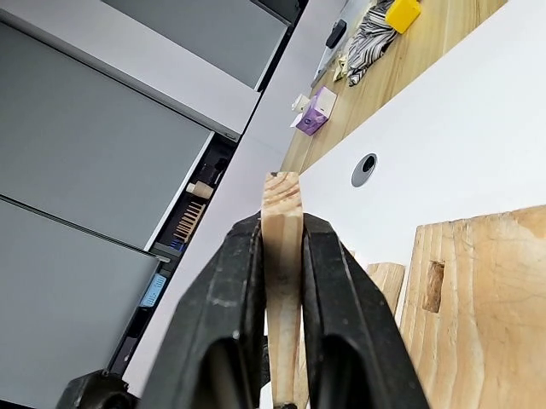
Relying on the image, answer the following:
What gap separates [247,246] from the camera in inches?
2.78

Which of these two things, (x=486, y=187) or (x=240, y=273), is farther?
(x=486, y=187)

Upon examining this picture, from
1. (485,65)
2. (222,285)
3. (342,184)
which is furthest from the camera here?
(342,184)

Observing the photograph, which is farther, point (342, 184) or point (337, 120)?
point (337, 120)

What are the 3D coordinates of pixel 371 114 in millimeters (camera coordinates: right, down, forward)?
(178, -188, 497)

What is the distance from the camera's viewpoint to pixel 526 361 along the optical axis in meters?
0.122

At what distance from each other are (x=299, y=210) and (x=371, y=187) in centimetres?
32.1

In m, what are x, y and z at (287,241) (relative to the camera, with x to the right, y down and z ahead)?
(0.003, 0.009, 0.080)

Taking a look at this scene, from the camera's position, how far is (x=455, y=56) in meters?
0.328

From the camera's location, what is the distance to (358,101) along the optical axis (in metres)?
0.576

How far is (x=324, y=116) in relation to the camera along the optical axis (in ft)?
2.442

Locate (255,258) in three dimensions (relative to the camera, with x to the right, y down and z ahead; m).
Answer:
(-0.006, 0.012, 0.067)

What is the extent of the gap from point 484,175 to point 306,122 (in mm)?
624

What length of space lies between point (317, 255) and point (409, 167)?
295mm

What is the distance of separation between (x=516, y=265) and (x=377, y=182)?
9.10 inches

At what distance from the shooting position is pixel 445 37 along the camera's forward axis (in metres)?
0.384

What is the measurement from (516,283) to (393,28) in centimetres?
59.0

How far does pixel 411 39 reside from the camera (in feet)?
1.557

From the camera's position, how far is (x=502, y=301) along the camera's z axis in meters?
0.142

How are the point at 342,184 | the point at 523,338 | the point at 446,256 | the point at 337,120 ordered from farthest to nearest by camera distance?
the point at 337,120
the point at 342,184
the point at 446,256
the point at 523,338

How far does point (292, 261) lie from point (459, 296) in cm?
14.3

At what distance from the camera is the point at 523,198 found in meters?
0.184

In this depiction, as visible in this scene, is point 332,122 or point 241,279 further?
point 332,122
